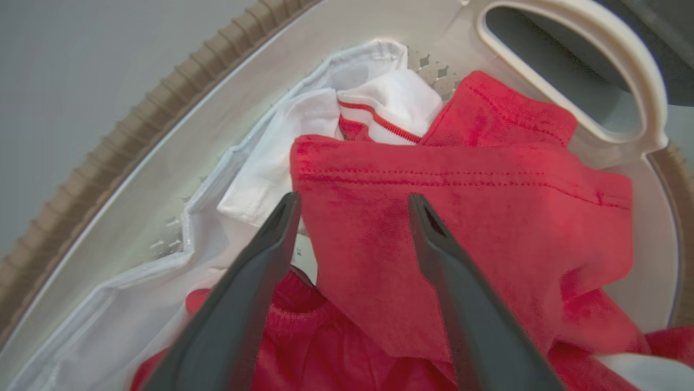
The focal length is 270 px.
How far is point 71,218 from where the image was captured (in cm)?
9.8

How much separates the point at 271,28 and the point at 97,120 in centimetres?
21.2

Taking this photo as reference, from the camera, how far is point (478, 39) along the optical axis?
0.440 ft

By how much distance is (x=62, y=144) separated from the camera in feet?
0.714

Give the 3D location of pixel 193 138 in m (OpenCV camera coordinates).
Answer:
(-0.078, -0.035, 0.131)

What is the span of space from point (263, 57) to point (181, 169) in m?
0.072

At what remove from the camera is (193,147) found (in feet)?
0.434

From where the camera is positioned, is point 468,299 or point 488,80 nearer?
point 468,299

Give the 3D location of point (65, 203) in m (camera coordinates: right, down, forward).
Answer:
(-0.109, -0.001, 0.094)

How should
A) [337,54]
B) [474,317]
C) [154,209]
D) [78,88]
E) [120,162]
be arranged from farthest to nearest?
[78,88] → [337,54] → [154,209] → [120,162] → [474,317]

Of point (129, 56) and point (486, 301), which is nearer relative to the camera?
point (486, 301)

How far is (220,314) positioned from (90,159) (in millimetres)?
89

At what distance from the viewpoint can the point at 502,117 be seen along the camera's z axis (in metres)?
0.149

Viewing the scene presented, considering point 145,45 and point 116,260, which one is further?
point 145,45

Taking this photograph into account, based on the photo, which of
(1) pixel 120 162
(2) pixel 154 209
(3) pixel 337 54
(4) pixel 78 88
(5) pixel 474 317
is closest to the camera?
(5) pixel 474 317

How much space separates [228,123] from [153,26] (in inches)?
7.83

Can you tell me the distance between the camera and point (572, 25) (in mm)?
105

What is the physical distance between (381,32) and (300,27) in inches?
1.88

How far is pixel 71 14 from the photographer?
0.224 meters

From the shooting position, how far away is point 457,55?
0.147m

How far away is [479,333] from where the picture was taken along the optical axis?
0.061 meters

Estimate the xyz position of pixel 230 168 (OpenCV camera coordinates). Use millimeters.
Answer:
(-66, -22, 146)

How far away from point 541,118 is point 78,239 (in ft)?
0.776
